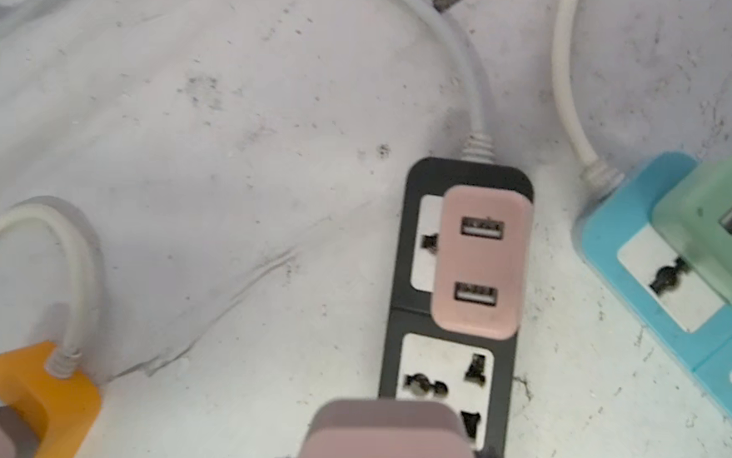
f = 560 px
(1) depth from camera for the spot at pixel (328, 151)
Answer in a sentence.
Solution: Its depth is about 10.2 inches.
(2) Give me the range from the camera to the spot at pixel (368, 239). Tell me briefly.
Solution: Roughly 10.0 inches.
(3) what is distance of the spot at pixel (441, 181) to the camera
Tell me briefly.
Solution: 8.5 inches, roughly.
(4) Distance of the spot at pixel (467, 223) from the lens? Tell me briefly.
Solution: 6.6 inches or so.
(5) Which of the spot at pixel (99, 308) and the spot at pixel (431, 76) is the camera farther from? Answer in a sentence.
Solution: The spot at pixel (99, 308) is the farther one.
